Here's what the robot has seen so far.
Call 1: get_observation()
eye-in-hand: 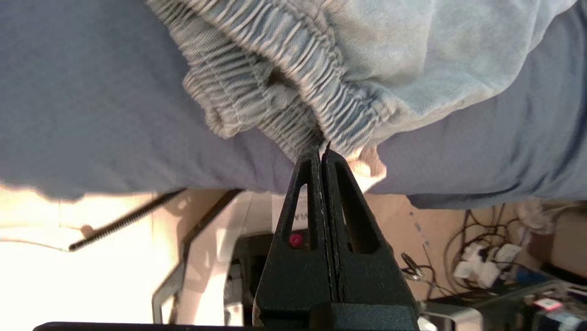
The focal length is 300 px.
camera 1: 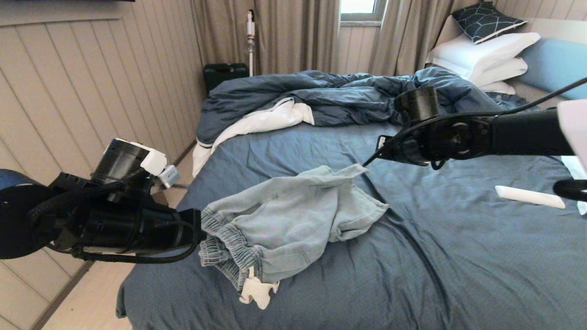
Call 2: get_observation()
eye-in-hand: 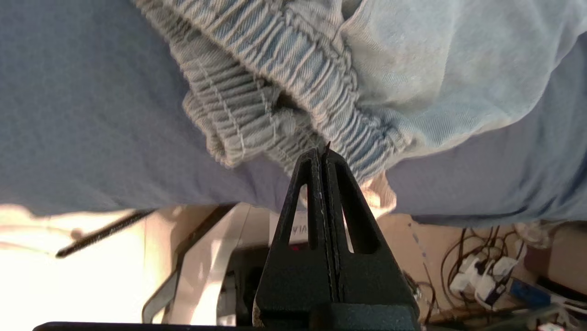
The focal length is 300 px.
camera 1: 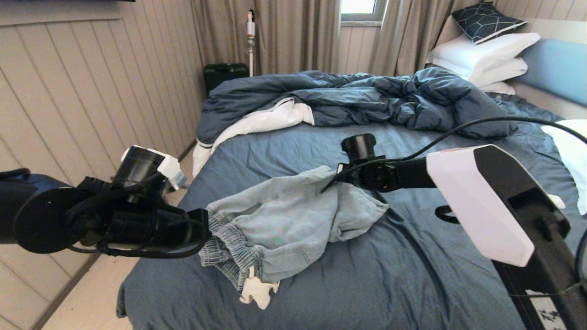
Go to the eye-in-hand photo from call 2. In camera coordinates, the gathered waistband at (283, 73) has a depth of 15.4 cm.
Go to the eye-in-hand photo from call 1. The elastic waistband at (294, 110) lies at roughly 21.7 cm from the camera.
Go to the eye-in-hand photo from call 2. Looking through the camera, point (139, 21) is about 19.3 cm away.
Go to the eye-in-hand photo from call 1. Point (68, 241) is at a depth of 73.1 cm.
